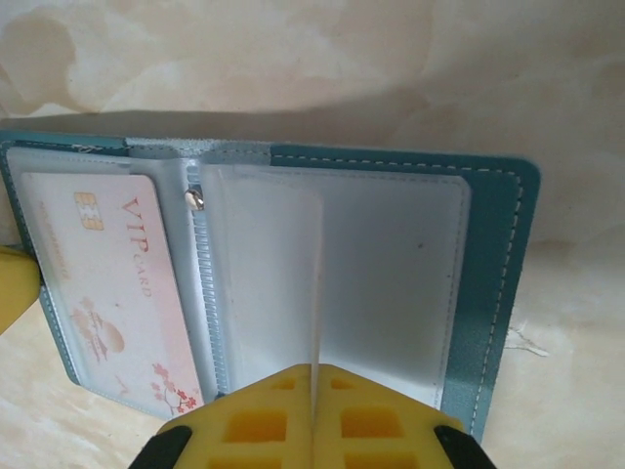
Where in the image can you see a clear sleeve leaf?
(264, 274)

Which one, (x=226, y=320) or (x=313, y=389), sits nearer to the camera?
(x=313, y=389)

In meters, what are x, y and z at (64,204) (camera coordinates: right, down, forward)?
(-0.075, -0.010, 0.115)

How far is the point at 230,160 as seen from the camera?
0.097 meters

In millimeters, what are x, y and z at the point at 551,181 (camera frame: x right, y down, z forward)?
(55, -13, 88)

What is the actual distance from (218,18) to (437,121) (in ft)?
0.195

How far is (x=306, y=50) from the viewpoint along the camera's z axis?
92mm

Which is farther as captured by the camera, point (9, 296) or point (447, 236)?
point (9, 296)

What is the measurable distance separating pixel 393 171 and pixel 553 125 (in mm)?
36

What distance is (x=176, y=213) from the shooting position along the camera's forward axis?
0.105 meters

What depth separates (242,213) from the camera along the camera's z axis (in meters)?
0.101

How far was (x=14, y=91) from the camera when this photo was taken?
0.388 feet

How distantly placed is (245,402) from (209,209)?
0.052 m

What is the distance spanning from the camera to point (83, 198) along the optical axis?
112 millimetres

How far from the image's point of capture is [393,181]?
87 millimetres

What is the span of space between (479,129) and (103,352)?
0.141 m

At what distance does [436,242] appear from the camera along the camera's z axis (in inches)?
3.51

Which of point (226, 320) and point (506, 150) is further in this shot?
point (226, 320)
